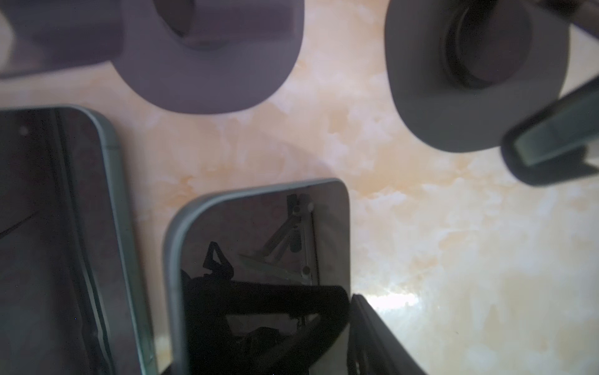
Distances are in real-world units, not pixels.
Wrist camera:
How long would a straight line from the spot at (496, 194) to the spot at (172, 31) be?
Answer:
Approx. 158 millimeters.
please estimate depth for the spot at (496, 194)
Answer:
Approx. 99 millimeters.
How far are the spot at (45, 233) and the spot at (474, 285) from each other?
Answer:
Approx. 191 millimeters.
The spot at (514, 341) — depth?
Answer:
Approx. 107 millimeters.
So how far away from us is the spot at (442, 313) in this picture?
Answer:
Approx. 104 millimeters.
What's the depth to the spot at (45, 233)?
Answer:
Approx. 82 millimeters.
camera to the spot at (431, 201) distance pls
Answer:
Approx. 98 millimeters.
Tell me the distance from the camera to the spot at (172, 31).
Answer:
Approx. 84 millimeters.
